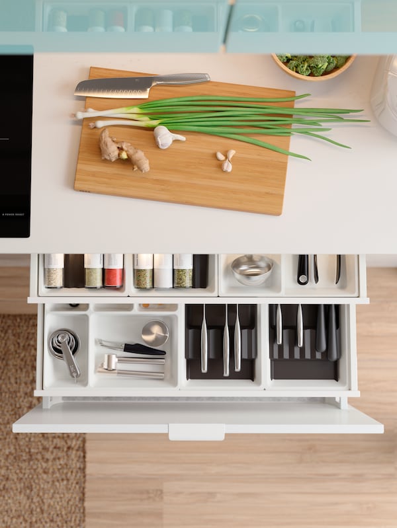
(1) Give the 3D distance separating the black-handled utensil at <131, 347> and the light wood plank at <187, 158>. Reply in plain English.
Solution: Looks like 0.52 meters.
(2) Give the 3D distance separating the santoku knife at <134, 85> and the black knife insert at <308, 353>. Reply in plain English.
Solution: Looks like 0.77 meters.
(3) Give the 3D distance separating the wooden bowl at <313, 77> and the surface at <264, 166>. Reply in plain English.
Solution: Looks like 0.22 meters.
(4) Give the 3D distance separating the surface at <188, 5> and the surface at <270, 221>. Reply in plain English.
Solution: Looks like 0.73 meters.
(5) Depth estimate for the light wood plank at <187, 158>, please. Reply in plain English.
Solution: It's about 1.57 meters away.
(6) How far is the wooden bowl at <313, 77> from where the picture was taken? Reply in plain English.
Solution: 1.56 meters from the camera.
